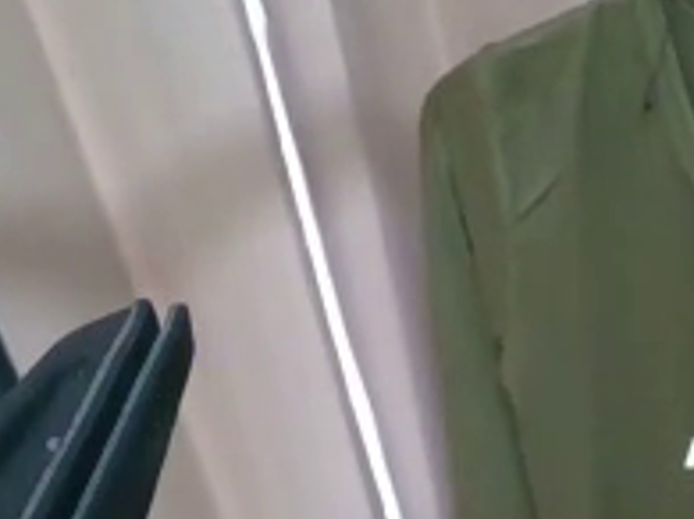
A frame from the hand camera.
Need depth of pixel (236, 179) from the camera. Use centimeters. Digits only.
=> 64.8
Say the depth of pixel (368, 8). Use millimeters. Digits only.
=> 617
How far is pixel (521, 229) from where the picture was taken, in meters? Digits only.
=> 0.489
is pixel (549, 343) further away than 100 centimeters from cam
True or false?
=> False.
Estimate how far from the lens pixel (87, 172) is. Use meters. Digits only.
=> 0.634
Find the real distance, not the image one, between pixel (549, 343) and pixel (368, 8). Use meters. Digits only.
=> 0.212
